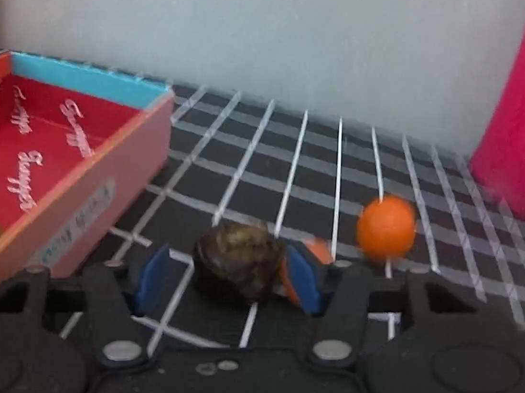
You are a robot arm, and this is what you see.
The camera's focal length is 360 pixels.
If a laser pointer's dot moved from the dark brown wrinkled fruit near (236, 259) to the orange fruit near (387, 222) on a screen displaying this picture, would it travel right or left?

Right.

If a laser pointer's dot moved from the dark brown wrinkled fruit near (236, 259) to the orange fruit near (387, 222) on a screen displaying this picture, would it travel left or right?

Right.

